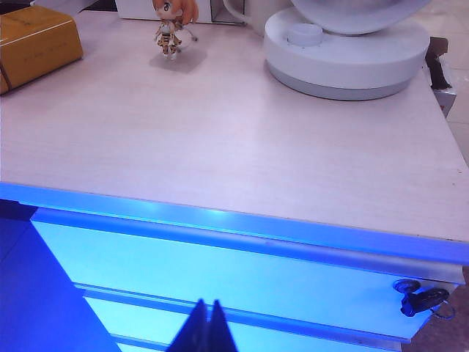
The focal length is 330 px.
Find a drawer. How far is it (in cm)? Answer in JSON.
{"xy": [298, 290], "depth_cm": 35.3}
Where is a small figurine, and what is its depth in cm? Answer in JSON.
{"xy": [176, 14], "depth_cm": 42.8}
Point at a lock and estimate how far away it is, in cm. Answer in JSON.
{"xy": [423, 301], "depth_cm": 29.5}
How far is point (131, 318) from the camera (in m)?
0.497
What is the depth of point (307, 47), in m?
0.393
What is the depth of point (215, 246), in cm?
32.4
